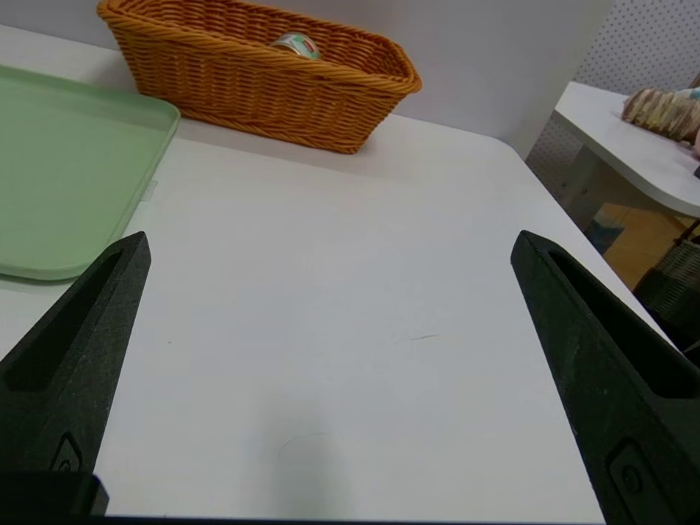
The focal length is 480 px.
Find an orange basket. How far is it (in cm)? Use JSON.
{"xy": [243, 85], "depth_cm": 42.7}
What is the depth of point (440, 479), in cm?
21.8
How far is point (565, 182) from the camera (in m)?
0.916
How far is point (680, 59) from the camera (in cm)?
132.0
